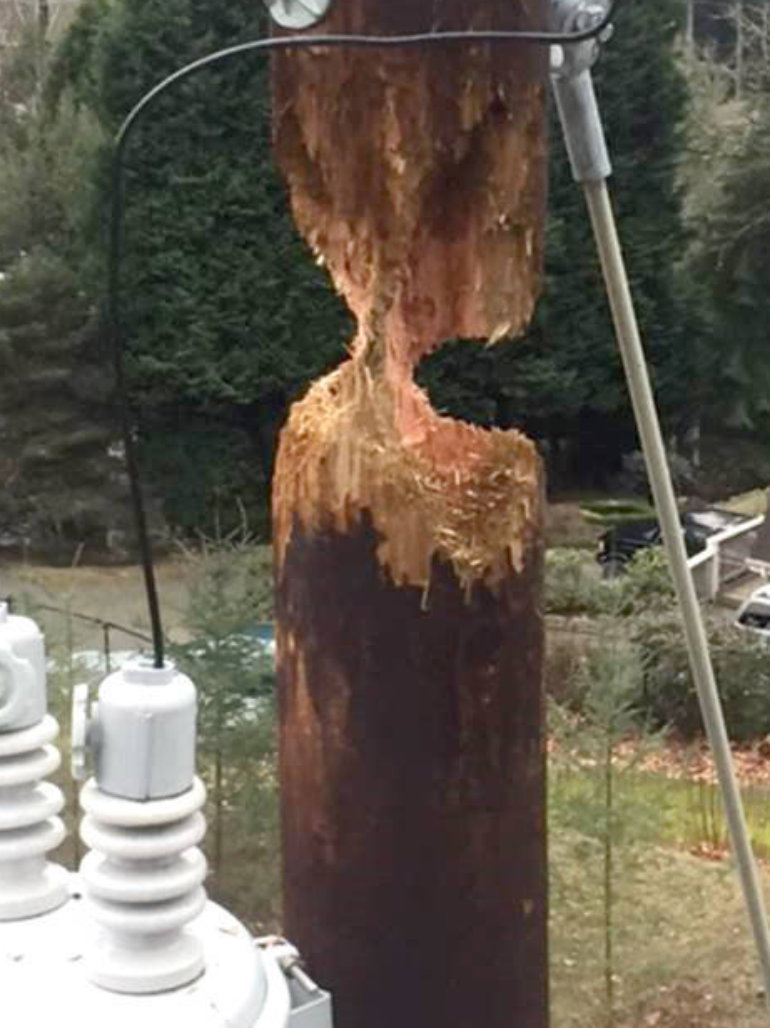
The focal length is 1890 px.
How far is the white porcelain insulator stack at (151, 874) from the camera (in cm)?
165.4
